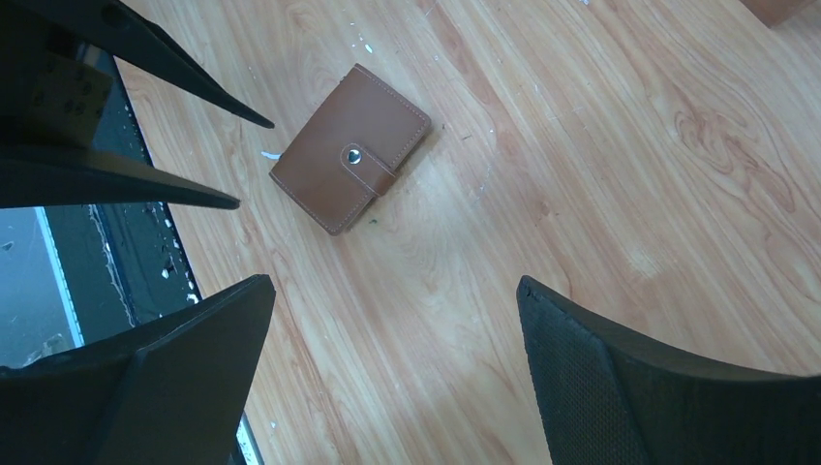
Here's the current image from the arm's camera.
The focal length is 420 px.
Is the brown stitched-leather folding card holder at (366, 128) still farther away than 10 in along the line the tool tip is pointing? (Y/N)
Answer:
N
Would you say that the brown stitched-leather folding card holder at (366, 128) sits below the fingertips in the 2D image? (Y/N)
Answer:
N
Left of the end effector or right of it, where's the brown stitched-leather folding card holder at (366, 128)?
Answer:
left
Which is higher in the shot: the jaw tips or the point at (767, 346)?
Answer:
the jaw tips
